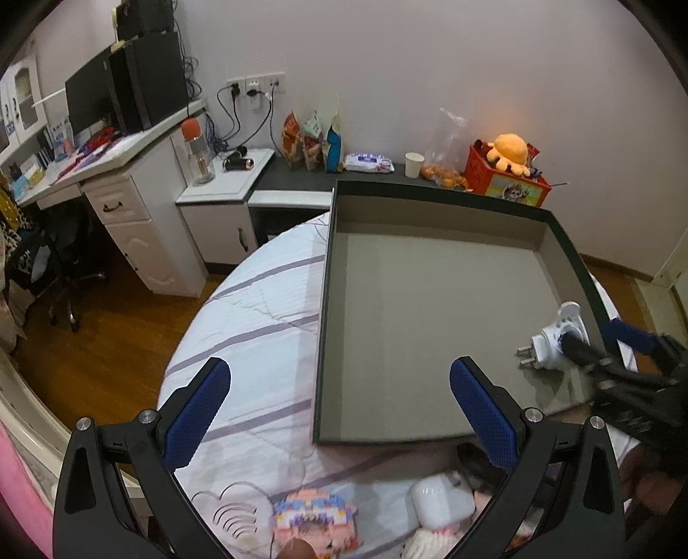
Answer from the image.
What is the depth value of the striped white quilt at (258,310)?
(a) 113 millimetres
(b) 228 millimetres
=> b
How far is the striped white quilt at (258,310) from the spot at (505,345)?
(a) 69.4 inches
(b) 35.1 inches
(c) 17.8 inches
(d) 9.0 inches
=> d
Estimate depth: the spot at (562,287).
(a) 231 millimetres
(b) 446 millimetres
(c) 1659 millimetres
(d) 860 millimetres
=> a
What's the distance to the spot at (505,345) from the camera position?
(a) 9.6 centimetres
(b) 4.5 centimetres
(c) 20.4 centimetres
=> c
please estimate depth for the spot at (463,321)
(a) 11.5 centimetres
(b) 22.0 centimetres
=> b
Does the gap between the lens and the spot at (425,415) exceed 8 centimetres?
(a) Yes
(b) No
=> a
